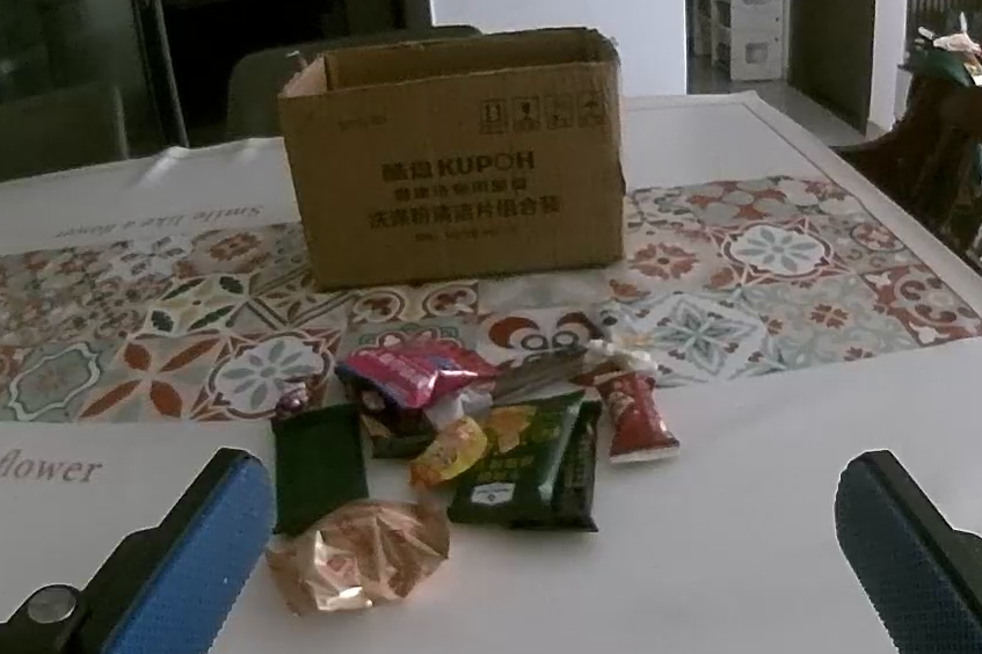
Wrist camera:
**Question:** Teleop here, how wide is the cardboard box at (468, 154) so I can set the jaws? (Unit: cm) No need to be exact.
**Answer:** 23 centimeters, roughly.

